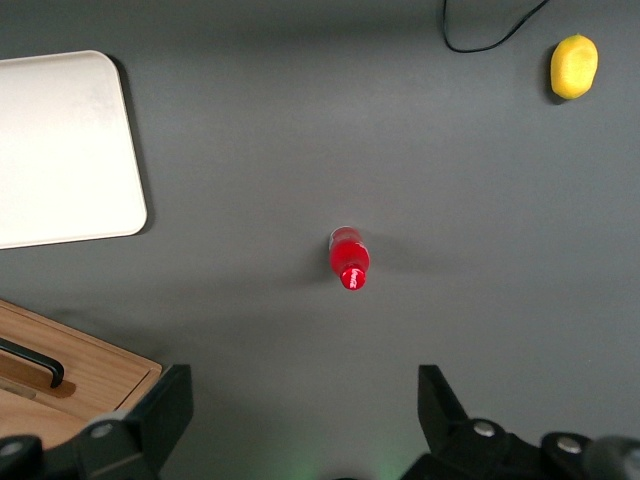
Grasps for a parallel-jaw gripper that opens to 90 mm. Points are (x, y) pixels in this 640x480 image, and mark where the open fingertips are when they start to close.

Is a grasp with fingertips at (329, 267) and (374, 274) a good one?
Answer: Yes

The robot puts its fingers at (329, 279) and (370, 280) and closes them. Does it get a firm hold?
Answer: Yes

